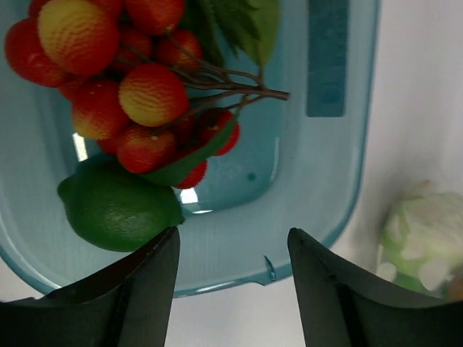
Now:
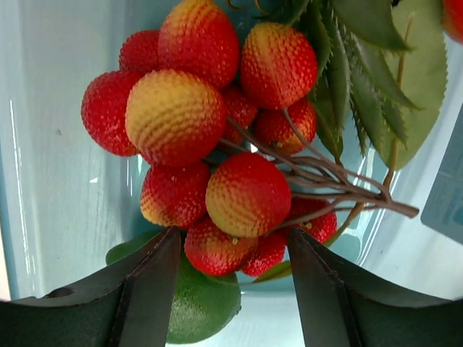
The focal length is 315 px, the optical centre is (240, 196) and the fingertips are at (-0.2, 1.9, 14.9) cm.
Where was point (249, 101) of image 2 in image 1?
[140, 32]
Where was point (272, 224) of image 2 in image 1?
[174, 108]
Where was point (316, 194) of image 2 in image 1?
[210, 96]
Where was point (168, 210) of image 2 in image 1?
[94, 119]
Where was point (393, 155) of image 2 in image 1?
[258, 55]
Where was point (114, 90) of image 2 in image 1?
[28, 29]
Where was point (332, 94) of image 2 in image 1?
[204, 19]
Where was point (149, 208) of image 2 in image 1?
[78, 120]
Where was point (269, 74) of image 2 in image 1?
out of view
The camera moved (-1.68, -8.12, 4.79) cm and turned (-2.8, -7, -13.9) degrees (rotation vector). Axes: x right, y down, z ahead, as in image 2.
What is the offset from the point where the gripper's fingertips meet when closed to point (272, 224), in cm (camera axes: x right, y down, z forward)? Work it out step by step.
In image 1: (174, 108)
Lens distortion: small
Without the rotation = (174, 108) rotated by (2.8, 7, 13.9) degrees = (237, 84)
Shift in y = 84 - 224 = -140 px
Pixels from centre = 84 - 196 = -112 px
Depth = (focal length * move down - pixels from centre * move ahead) / shift = (315 * (-8.12) - (-112) * 4.79) / (-140) = (-2557.8 - (-536.48)) / (-140) = -2021.32 / (-140) = 14.4 cm
Right of the camera = (x - centre x) * depth / focal length = (272 - 240) * 14.4 / 315 = 1.5 cm
Down from the camera = (y - centre y) * depth / focal length = (224 - 196) * 14.4 / 315 = 1.3 cm
Offset = (right, down, depth) - fingertips = (1.5, 1.3, 14.4) - (-0.2, 1.9, 14.9) = (1.7, -0.6, -0.5) cm
If I closed now, would that point be between the fingertips? yes
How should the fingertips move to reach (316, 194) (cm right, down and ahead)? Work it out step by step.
In image 1: (210, 96)
Lens distortion: small
Without the rotation = (210, 96) rotated by (2.8, 7, 13.9) degrees = (275, 79)
Shift in y = 79 - 194 = -115 px
Pixels from centre = 79 - 196 = -117 px
Depth = (focal length * move down - pixels from centre * move ahead) / shift = (315 * (-8.12) - (-117) * 4.79) / (-115) = (-2557.8 - (-560.43)) / (-115) = -1997.37 / (-115) = 17.4 cm
Right of the camera = (x - centre x) * depth / focal length = (316 - 240) * 17.4 / 315 = 4.2 cm
Down from the camera = (y - centre y) * depth / focal length = (194 - 196) * 17.4 / 315 = -0.1 cm
Offset = (right, down, depth) - fingertips = (4.2, -0.1, 17.4) - (-0.2, 1.9, 14.9) = (4.4, -2.0, 2.5) cm
If I closed now, would that point be between the fingertips? no
